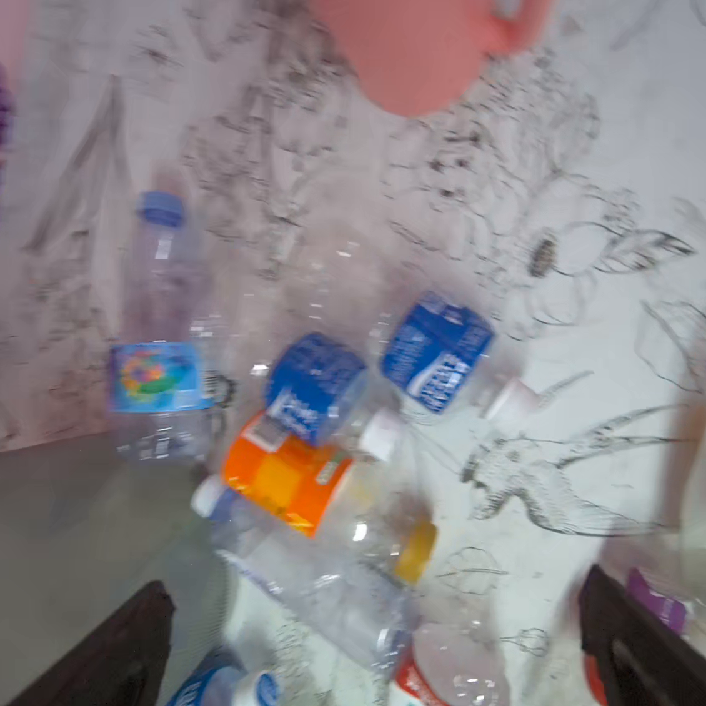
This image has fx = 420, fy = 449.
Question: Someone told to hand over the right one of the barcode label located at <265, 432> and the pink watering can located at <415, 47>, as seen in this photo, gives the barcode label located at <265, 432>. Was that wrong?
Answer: Yes.

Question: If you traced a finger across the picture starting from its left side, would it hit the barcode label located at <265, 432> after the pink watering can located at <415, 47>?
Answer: No.

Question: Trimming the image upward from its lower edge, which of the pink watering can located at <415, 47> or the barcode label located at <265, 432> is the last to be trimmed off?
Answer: The pink watering can.

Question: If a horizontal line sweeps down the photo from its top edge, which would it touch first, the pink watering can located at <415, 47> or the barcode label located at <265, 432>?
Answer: The pink watering can.

